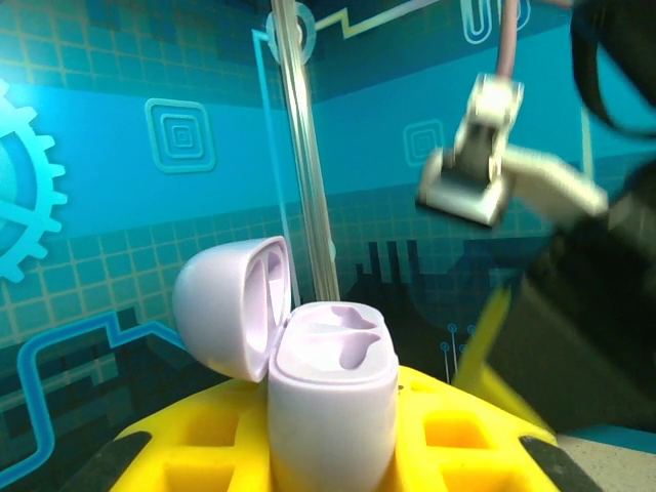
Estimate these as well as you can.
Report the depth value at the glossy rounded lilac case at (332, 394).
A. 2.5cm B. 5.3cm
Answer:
B
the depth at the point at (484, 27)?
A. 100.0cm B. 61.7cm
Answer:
B
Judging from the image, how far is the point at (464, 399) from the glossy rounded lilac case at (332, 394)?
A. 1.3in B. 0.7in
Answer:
A
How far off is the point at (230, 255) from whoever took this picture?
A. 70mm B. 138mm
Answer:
A
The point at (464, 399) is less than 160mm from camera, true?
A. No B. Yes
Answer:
B
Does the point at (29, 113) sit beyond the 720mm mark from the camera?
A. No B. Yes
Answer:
A
